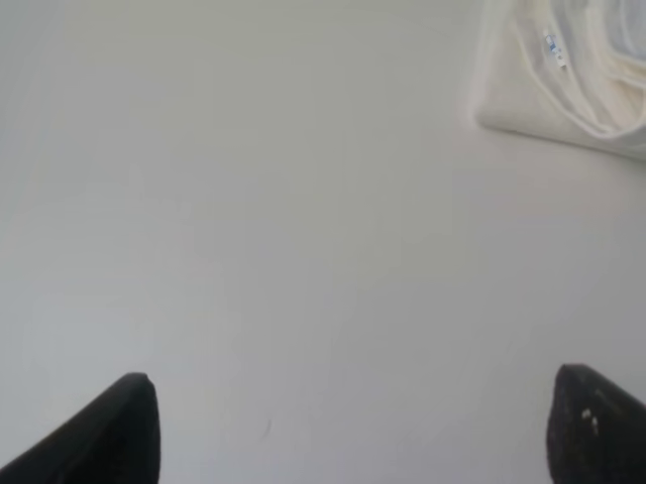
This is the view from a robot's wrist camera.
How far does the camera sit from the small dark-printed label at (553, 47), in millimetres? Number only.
466
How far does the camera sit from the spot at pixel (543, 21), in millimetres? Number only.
481
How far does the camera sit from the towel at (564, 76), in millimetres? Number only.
458
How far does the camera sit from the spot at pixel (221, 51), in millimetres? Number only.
517
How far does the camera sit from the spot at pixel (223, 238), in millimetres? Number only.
456
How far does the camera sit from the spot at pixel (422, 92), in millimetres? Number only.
493
